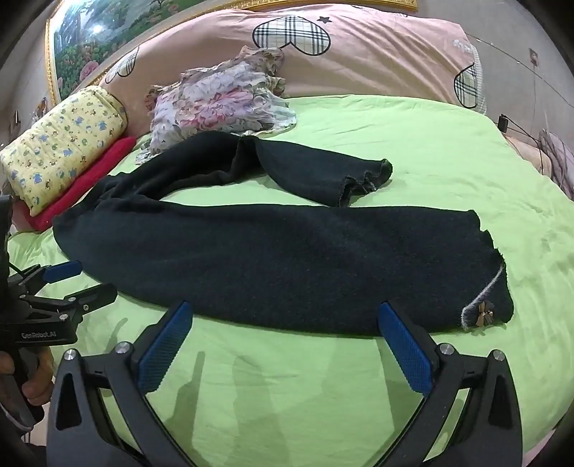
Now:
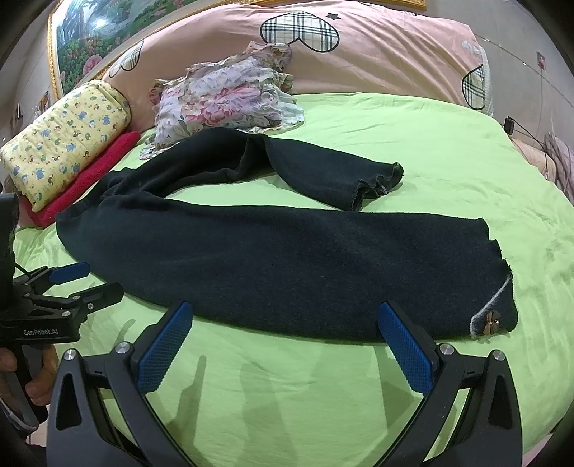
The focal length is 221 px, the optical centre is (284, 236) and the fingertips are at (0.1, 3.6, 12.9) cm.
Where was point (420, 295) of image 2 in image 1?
[406, 286]
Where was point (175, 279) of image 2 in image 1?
[165, 277]
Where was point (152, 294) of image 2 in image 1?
[143, 293]
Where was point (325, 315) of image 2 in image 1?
[308, 308]
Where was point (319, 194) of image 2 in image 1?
[307, 192]
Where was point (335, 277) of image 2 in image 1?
[319, 271]
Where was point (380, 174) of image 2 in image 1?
[368, 170]
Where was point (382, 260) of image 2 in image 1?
[368, 253]
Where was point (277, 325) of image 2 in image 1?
[260, 319]
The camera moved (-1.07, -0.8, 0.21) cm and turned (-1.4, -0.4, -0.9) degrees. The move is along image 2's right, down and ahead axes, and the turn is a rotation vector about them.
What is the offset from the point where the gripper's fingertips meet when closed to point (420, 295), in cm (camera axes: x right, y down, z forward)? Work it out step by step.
In image 1: (406, 286)
Lens distortion: too large to triangulate
Depth ≈ 12.1 cm
Right of the camera ≈ 8.9 cm
Down from the camera ≈ 3.8 cm
Offset = (right, down, depth) − fingertips = (8.9, 3.8, 12.1) − (0.1, 3.6, 12.9) = (8.8, 0.2, -0.8) cm
If I closed now, would that point be between the fingertips? no
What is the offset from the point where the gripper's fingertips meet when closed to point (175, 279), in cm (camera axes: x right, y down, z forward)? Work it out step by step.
In image 1: (165, 277)
Lens distortion: large, but it has little effect on this depth
Corrected for the turn = (165, 277) rotated by (1.4, 0.4, 0.9) degrees = (167, 269)
Shift in y = 269 − 279 = -10 px
Pixels from centre = 269 − 236 = 33 px
Depth = (focal length × move down − pixels from centre × move ahead) / shift = (221 × (-0.8) − 33 × 0.21) / (-10) = (-176.8 − 6.93) / (-10) = -183.73 / (-10) = 18.4 cm
Right of the camera ≈ -10.1 cm
Down from the camera ≈ 4.0 cm
Offset = (right, down, depth) − fingertips = (-10.1, 4.0, 18.4) − (0.1, 3.6, 12.9) = (-10.2, 0.4, 5.5) cm
If I closed now, would that point be between the fingertips? no
